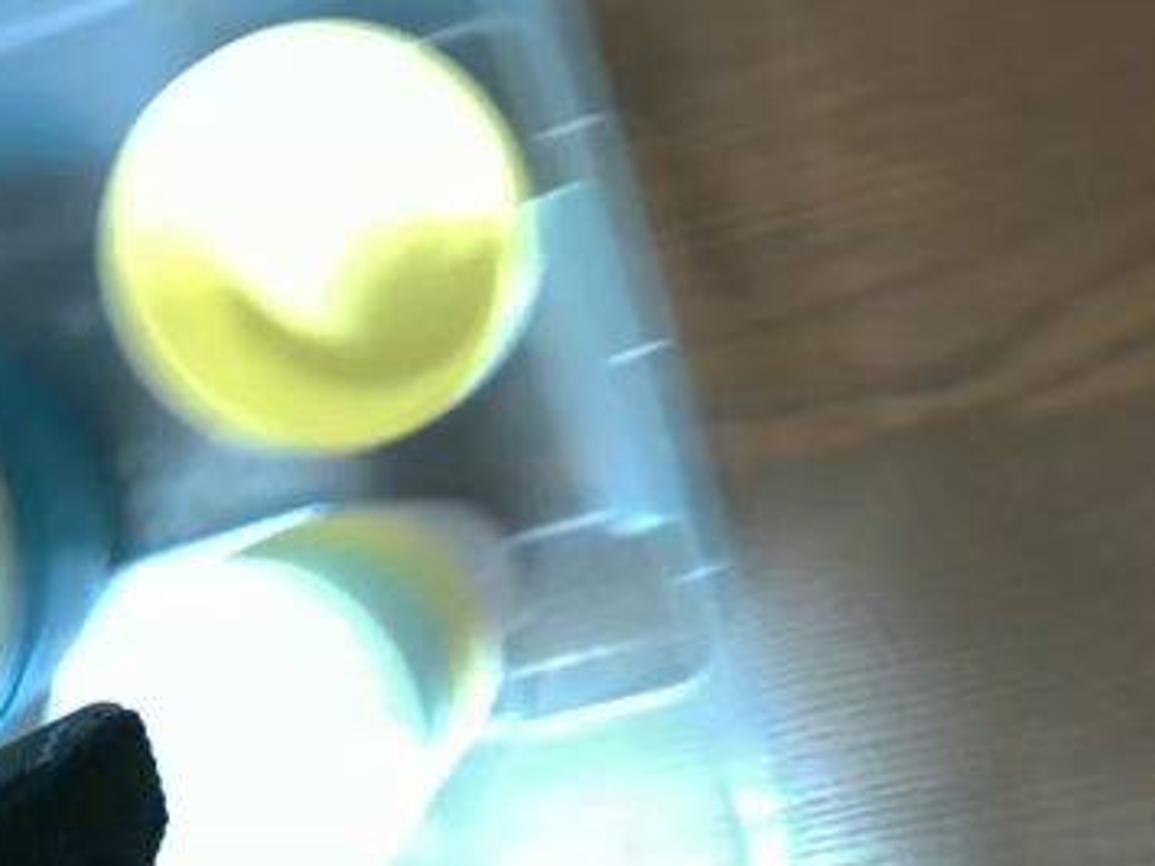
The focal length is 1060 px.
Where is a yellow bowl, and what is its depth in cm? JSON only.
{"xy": [320, 258], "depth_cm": 34.1}
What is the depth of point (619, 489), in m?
0.366
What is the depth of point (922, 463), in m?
0.359
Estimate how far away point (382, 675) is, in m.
0.213
